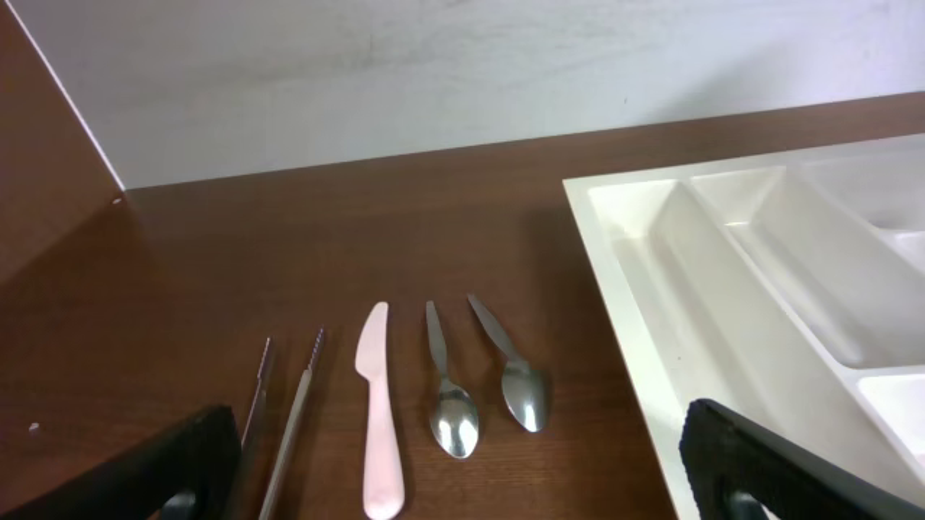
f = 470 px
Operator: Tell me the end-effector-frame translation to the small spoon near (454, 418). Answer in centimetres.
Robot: 0.5 centimetres to the left, 12.7 centimetres down, 13.1 centimetres forward.
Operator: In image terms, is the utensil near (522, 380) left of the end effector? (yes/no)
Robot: No.
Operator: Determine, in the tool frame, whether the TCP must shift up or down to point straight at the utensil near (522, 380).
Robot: Down.
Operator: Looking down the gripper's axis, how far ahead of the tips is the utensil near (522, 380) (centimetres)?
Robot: 15.1 centimetres.
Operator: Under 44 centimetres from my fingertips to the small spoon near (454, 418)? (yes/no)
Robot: Yes.
